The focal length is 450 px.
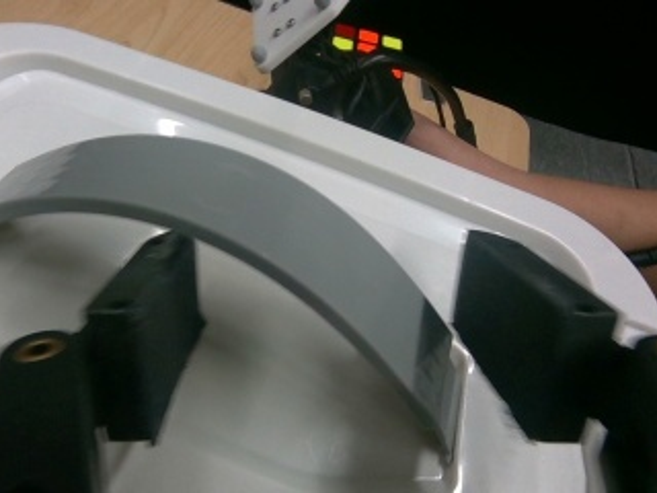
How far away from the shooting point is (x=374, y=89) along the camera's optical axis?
8.26 inches

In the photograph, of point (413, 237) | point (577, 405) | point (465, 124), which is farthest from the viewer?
point (465, 124)

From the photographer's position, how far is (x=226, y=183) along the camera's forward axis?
3.26 inches

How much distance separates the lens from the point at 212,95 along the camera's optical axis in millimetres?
148

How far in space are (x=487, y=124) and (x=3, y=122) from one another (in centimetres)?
37.3

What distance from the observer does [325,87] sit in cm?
20.2

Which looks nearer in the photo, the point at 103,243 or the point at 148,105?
the point at 103,243

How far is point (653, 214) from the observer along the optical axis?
29.1cm

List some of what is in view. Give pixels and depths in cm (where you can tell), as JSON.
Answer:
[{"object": "grey arched handle", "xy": [263, 216]}, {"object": "lid", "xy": [7, 93], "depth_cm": 13.9}]

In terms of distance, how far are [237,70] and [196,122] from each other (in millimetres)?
247

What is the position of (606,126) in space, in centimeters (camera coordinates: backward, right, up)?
(-140.9, 82.8, 36.0)

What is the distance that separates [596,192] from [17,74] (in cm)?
30.9

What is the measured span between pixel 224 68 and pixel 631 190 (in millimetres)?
309

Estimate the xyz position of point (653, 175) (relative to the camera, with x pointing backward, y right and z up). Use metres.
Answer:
(-1.520, 1.036, 0.227)

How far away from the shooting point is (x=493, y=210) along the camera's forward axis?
0.14 m

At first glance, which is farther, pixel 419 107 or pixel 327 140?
pixel 419 107

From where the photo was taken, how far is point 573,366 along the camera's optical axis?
7.0cm

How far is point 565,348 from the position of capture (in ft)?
0.23
